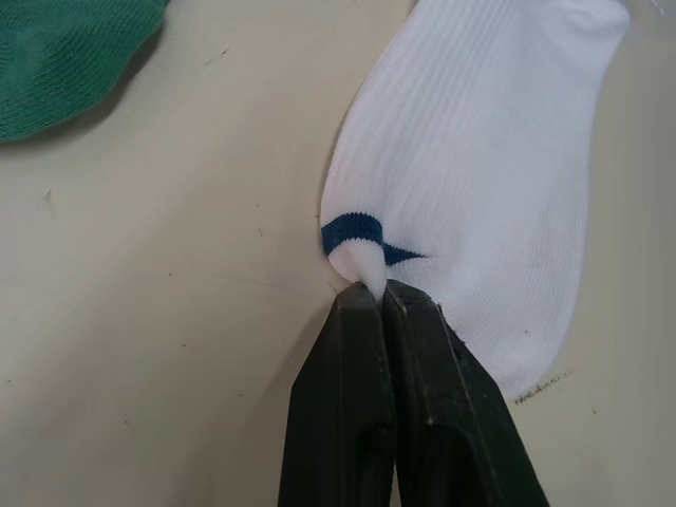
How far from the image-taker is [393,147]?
0.115 meters

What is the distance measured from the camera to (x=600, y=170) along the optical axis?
139mm

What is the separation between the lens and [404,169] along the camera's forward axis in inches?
4.47

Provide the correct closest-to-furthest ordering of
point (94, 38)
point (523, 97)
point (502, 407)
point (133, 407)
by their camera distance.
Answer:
point (502, 407) → point (133, 407) → point (94, 38) → point (523, 97)

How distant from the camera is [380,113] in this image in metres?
0.119

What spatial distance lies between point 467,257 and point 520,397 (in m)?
0.036

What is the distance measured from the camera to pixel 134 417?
3.25 inches

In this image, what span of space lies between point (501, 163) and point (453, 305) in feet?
0.167

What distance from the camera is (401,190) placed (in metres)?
0.111

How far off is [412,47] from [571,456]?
0.408 feet

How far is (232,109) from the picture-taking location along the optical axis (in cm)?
11.9

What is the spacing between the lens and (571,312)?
0.113m

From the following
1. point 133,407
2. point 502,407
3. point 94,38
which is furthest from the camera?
point 94,38

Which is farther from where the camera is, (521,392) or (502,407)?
(521,392)

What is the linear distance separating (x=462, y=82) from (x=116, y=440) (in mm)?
134

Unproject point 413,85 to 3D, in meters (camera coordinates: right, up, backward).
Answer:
(0.023, 0.051, -0.127)

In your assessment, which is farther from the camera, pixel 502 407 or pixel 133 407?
pixel 133 407

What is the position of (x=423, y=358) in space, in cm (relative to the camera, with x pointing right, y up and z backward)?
(1.3, -1.7, -6.5)

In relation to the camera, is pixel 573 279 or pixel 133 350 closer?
pixel 133 350

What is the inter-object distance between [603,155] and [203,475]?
155 mm

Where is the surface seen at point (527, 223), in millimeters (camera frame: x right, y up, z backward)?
(55, 8, -120)

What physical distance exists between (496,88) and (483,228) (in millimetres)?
55

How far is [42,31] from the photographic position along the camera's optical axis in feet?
0.340
